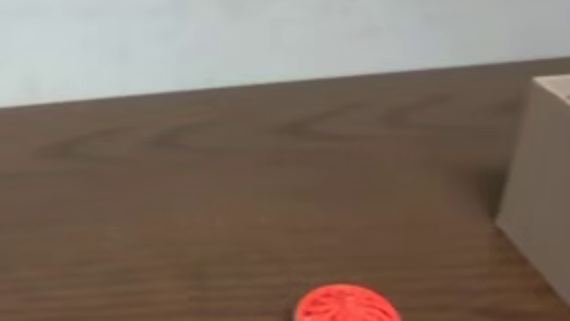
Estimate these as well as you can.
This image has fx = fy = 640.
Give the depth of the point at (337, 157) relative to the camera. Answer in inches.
19.9 in.
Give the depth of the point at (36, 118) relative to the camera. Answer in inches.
21.8 in.
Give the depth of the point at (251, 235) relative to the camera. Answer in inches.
16.2 in.
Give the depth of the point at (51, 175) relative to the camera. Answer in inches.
18.5 in.
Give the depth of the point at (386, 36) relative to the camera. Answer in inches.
24.9 in.
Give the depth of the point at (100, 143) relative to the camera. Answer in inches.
20.2 in.
